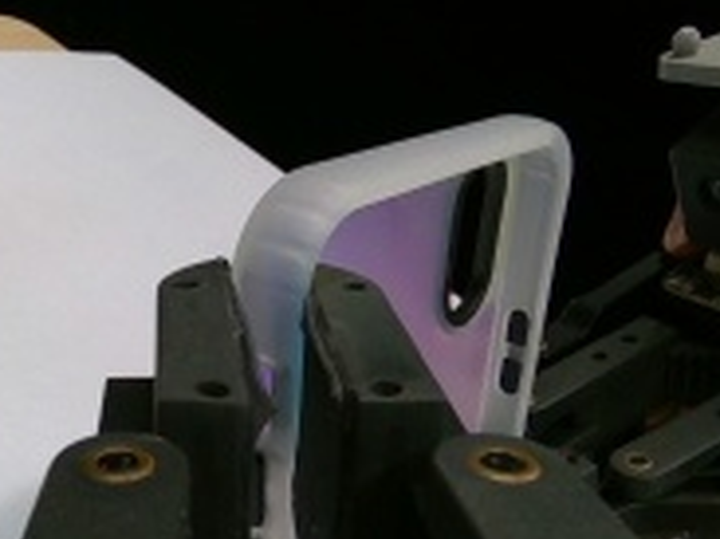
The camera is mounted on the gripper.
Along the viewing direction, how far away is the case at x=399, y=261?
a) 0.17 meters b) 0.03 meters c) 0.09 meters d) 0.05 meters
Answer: a)
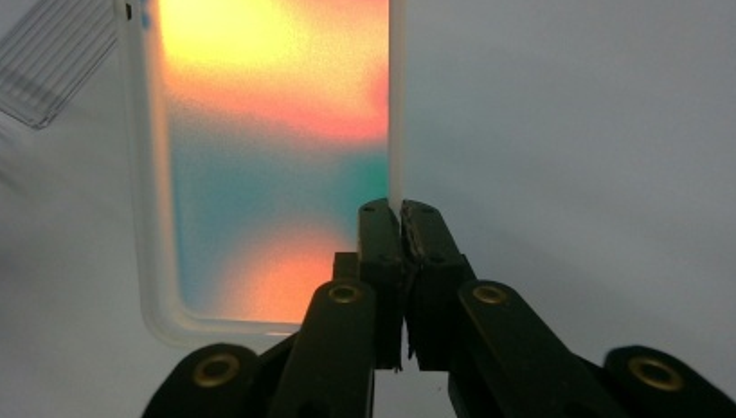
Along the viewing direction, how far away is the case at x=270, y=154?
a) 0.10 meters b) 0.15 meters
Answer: b)
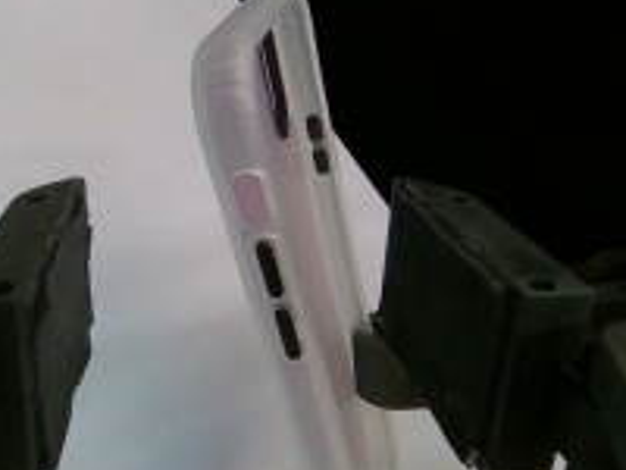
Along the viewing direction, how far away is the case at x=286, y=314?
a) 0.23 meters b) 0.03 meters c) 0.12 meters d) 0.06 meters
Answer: c)
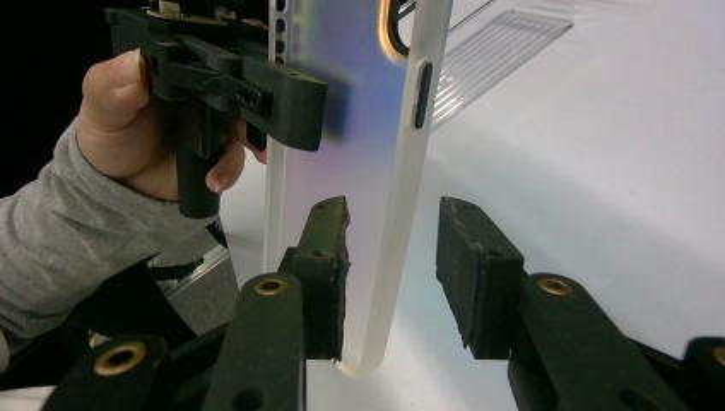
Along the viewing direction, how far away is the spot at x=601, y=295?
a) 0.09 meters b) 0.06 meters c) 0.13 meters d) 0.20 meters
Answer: d)
